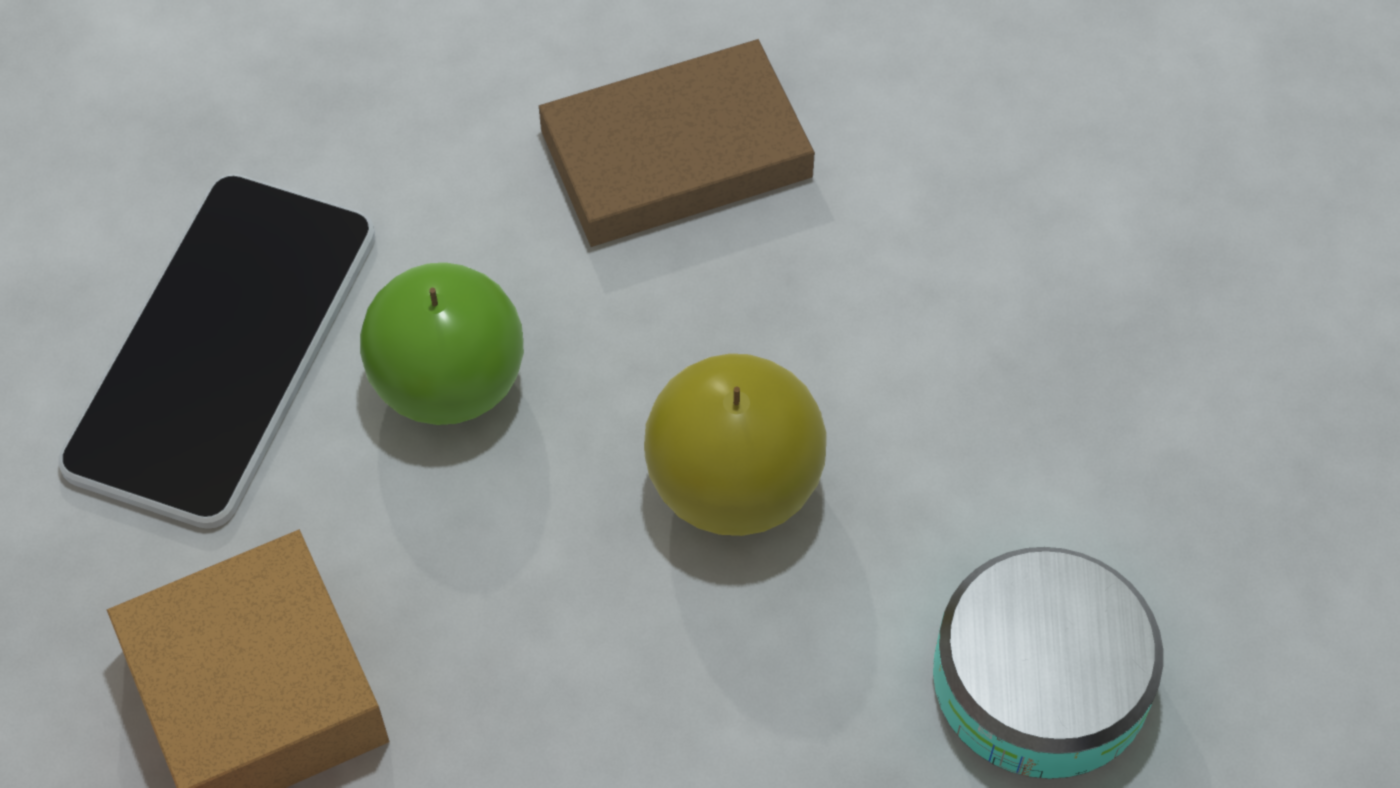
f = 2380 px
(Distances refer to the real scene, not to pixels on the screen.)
Input: How far is the point at (56, 670) away from the point at (743, 56)?
Output: From the point at (56, 670) to the point at (743, 56) it is 39 centimeters.
Input: What is the depth value of the box at (676, 142)?
Output: The z-distance from the camera to the box at (676, 142) is 103 centimeters.
Input: What distance separates the can at (1047, 662) from the camera?
Output: The camera depth at the can at (1047, 662) is 90 centimeters.
Input: How far off is the point at (1102, 265) from whoever took this picture?
Output: The distance from the camera to the point at (1102, 265) comes out to 103 centimeters.
Input: Could you estimate how far the phone at (218, 351) is from the camera?
Output: In this image, the depth of the phone at (218, 351) is roughly 100 centimeters.
Input: Estimate depth: the point at (271, 97).
Output: The image puts the point at (271, 97) at a depth of 107 centimeters.
Input: is the point at (743, 56) closer than 200 centimeters to the camera
Output: Yes.
